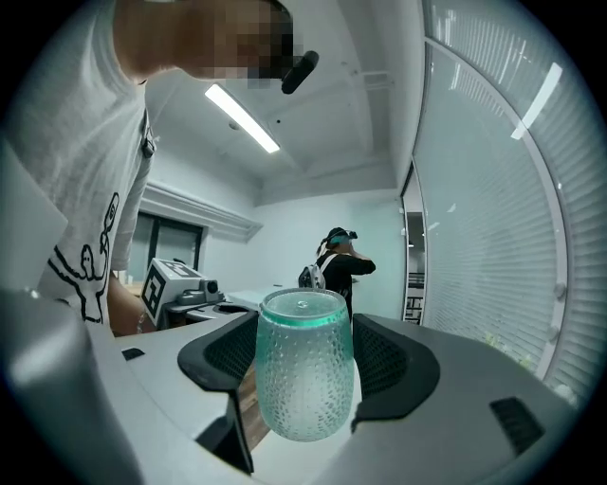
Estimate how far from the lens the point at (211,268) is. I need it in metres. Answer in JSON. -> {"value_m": 2.535}
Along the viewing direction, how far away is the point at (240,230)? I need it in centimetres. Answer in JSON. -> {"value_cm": 316.3}
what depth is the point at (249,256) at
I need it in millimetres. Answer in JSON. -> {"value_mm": 3155}
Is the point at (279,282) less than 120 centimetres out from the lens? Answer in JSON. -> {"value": false}
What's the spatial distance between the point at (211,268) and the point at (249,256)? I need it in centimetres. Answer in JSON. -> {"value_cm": 87.0}
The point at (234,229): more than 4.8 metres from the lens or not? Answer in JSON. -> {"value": false}
